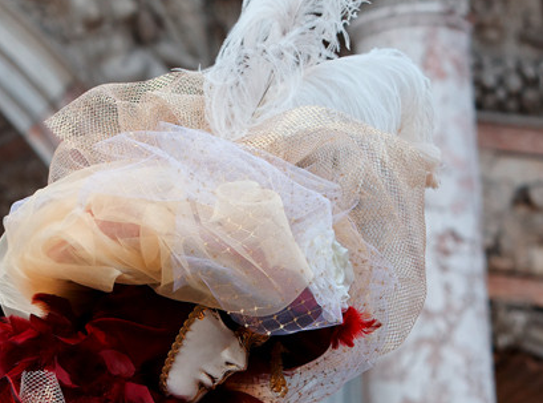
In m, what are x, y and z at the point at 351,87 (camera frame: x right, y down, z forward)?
(0.12, -0.17, 3.22)

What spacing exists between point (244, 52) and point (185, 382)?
0.54 meters

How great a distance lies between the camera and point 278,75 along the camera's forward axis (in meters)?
3.19

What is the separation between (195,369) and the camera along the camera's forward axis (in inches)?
114

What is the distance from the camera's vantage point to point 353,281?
3.08m

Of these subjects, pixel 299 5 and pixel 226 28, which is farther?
pixel 226 28

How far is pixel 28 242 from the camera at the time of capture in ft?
9.45

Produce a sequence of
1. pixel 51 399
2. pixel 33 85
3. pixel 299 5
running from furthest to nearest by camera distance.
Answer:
pixel 33 85, pixel 299 5, pixel 51 399

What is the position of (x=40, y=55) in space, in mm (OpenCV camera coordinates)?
(-820, -518, 7805)

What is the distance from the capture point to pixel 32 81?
776 centimetres

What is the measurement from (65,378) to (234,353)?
242 mm

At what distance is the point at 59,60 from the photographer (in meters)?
7.82

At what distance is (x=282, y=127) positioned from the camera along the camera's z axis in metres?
3.04

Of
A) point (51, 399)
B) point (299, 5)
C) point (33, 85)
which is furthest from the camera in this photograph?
point (33, 85)

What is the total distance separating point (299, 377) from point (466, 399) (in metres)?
4.26

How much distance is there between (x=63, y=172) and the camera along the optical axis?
3082 millimetres

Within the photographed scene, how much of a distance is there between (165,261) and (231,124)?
36 centimetres

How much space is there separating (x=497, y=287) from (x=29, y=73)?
2.09 meters

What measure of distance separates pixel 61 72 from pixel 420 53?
1295 mm

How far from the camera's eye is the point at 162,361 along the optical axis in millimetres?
2904

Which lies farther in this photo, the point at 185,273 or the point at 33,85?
the point at 33,85

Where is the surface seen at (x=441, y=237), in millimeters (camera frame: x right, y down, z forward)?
(567, 120, 7325)
